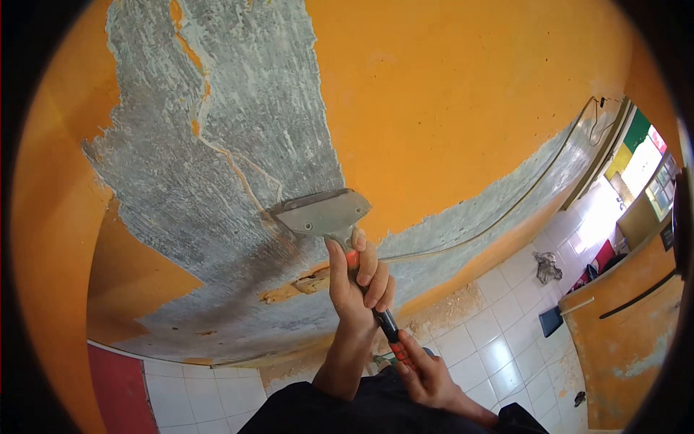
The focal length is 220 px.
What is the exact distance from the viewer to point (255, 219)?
236 mm

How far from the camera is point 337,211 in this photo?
9.69 inches

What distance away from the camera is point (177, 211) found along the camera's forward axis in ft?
0.578

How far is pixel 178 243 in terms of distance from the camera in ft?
0.689

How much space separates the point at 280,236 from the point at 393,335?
7.60 inches

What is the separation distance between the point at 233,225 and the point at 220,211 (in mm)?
28

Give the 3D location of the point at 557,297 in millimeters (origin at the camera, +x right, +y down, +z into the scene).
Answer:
(2601, 924, 1764)

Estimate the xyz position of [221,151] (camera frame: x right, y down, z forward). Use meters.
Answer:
(-0.108, -0.060, 0.155)

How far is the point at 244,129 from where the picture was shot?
15.1 cm

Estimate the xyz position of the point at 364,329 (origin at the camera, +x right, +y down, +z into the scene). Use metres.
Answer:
(0.017, 0.131, 0.256)

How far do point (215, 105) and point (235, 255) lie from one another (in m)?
0.208

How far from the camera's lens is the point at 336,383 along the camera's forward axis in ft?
0.931

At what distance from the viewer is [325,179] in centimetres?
23.5

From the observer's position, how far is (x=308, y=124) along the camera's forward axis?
0.174 m

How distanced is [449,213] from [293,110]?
0.388 m

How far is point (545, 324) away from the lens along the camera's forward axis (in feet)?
5.286
